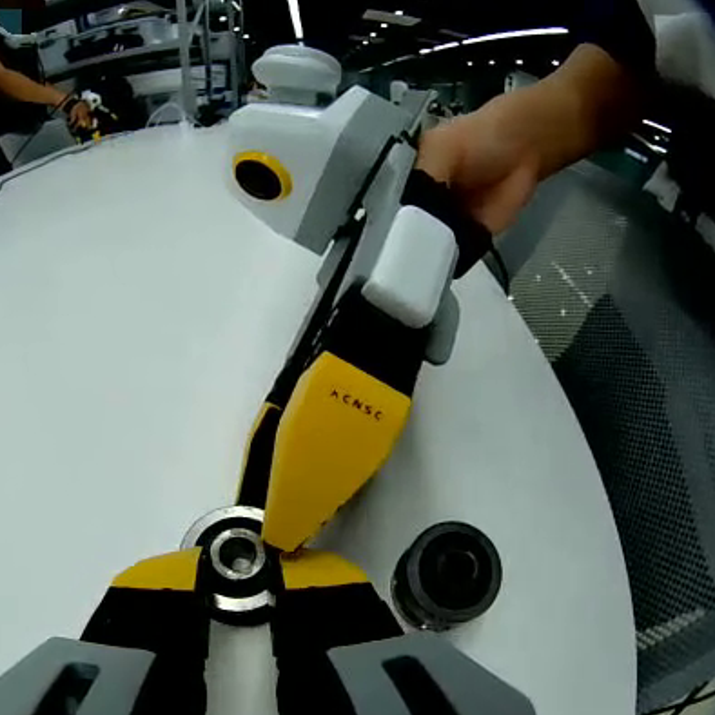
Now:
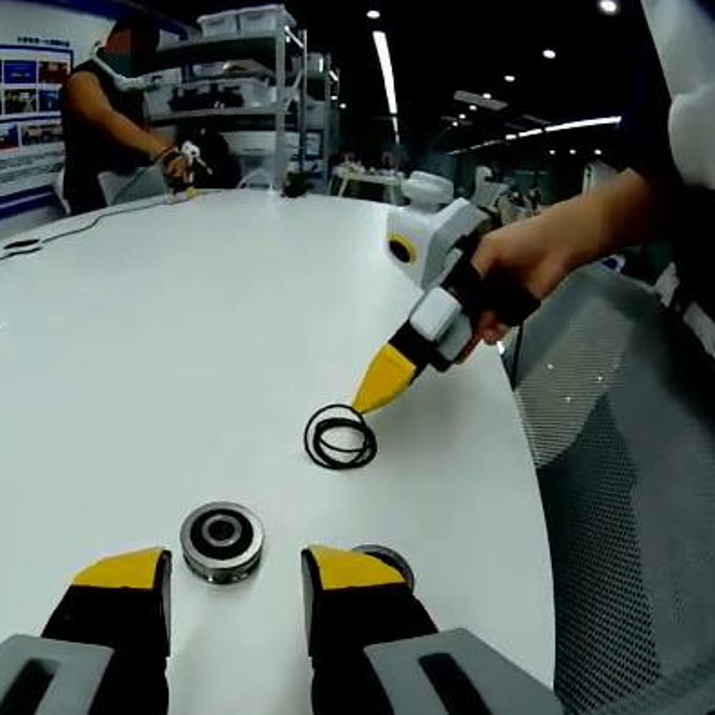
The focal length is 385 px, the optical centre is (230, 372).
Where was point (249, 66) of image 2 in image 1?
[146, 7]
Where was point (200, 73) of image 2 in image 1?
[95, 21]
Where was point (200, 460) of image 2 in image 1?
[176, 445]
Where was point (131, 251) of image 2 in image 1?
[42, 206]
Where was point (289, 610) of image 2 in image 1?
hidden
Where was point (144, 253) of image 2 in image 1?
[56, 205]
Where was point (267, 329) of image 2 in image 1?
[216, 261]
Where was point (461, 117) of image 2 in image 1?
[372, 35]
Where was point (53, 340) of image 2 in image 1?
out of view
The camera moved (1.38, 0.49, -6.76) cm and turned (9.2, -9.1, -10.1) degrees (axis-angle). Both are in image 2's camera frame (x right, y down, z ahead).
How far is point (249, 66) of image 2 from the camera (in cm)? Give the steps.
In image 1: (146, 7)
Lens distortion: too large to triangulate
Depth by eye ≈ 269.8 cm
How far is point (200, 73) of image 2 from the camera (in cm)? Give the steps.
In image 1: (95, 21)
Lens distortion: too large to triangulate
Depth by eye ≈ 278.5 cm
